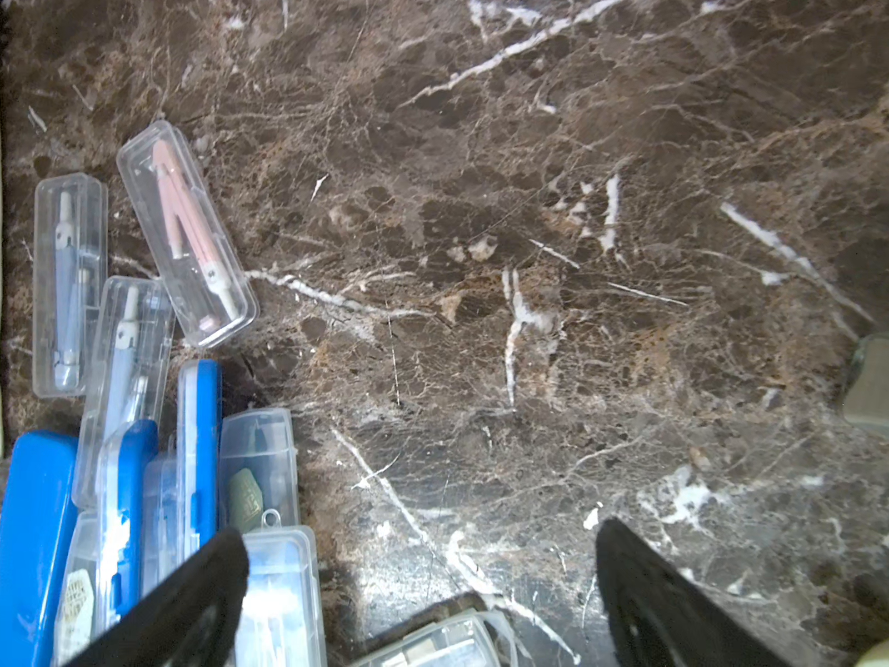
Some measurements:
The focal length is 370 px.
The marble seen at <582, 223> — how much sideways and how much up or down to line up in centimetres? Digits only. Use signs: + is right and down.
(8.8, -4.6)
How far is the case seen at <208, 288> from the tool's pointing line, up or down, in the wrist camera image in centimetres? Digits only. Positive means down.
-0.7
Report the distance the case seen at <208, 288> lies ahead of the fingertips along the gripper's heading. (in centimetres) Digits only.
15.3
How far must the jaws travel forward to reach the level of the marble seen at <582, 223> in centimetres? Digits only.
14.5
